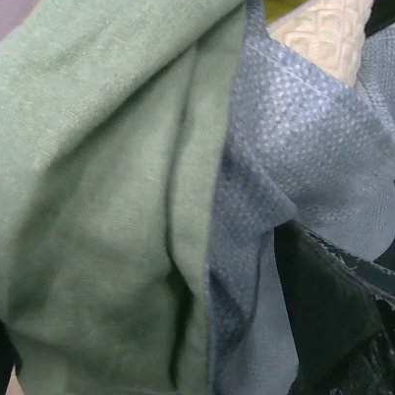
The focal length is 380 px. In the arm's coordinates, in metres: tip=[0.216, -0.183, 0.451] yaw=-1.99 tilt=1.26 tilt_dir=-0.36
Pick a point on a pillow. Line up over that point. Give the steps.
Pillow: pixel (333, 23)
Where the gripper would land: (220, 303)
Offset right in the picture ≈ 0.078 m
Offset up in the picture ≈ 0.086 m
Picture right, in the arm's axes = (cos(yaw), sin(yaw)) = (cos(-1.99), sin(-1.99)) = (-0.407, -0.913)
Picture up, in the arm's axes = (-sin(yaw), cos(yaw)) = (0.913, -0.407)
Move = offset right × picture right + offset up × picture up = 0.078 × (-0.407, -0.913) + 0.086 × (0.913, -0.407) = (0.047, -0.106) m
Goal = tip + move = (0.216, -0.183) + (0.047, -0.106) = (0.263, -0.289) m
Distance to move = √(0.047² + (-0.106)²) = 0.116 m
Already lined up (within 0.02 m)? 0.116 ≥ 0.02, so no
